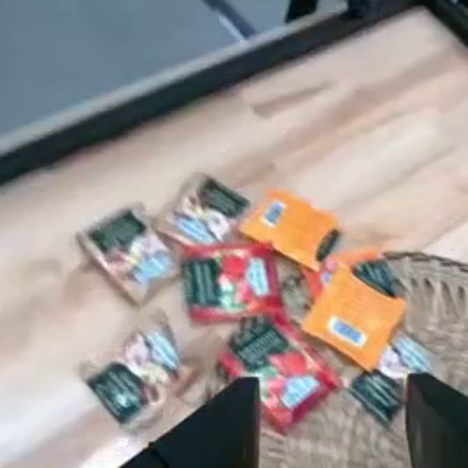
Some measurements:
Measured across, the orange sachet at (354, 316) comes to 6.8 cm.
Looking through the camera, the red strawberry sachet at (269, 354) is about 43.6 cm away.
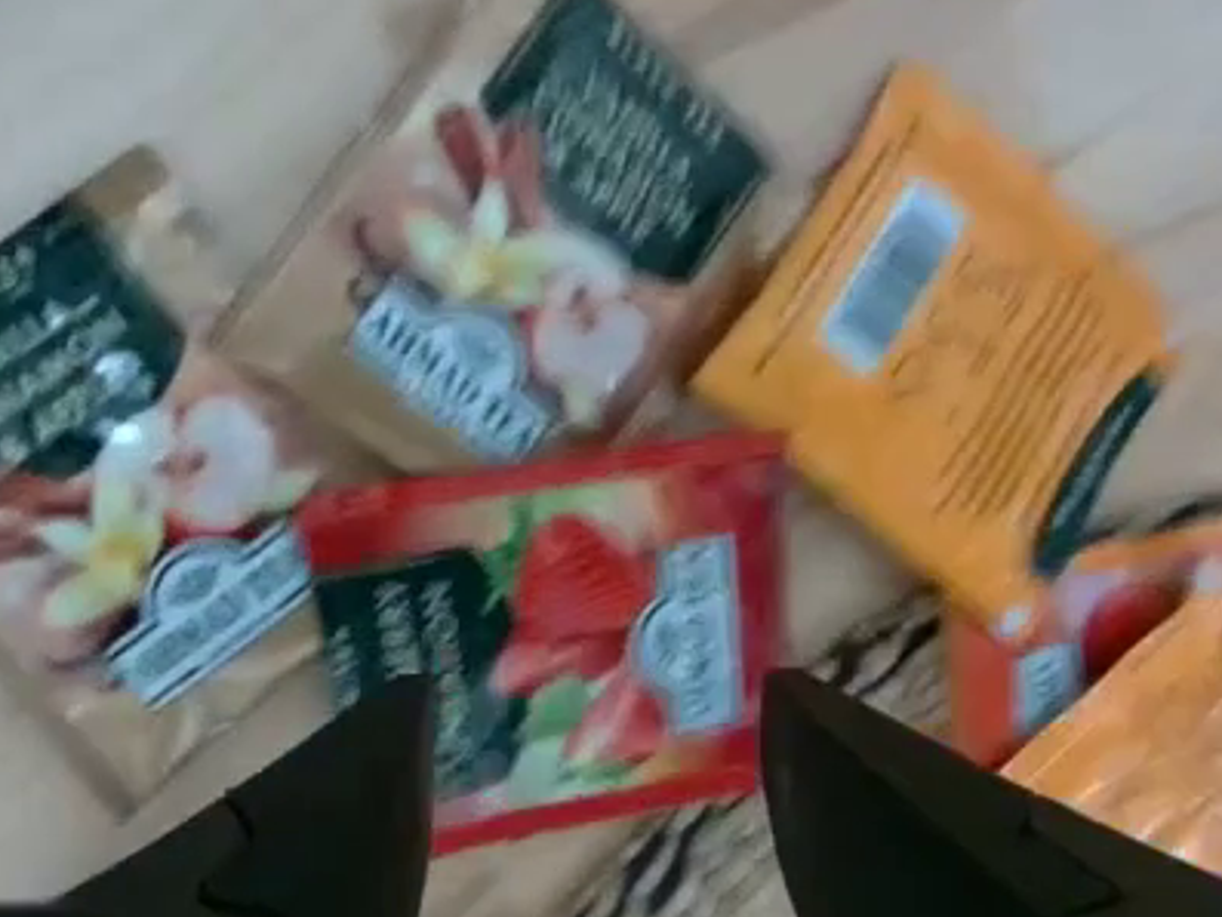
Measured across, the red strawberry tea sachet at (558, 583) comes to 7.4 cm.
Looking through the camera, the red strawberry tea sachet at (558, 583) is about 15.8 cm away.
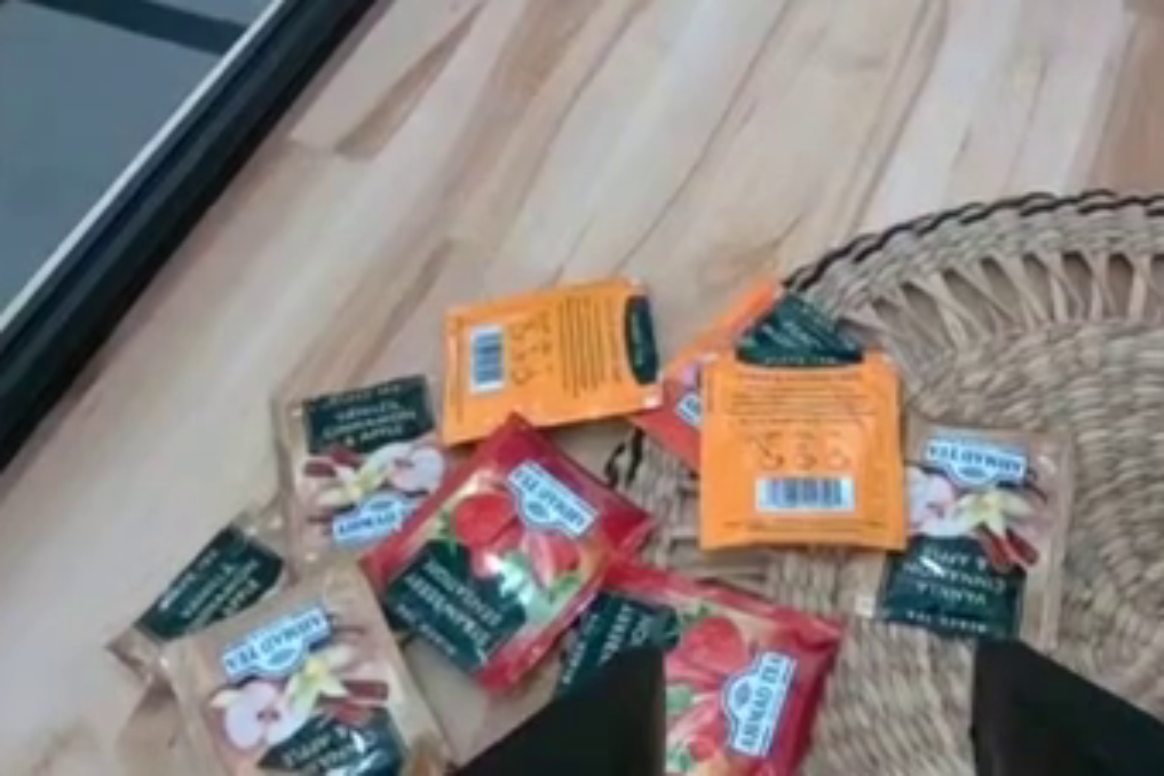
Measured across, the red strawberry sachet at (492, 564) comes to 7.3 cm.
Looking through the camera, the red strawberry sachet at (492, 564) is about 35.2 cm away.
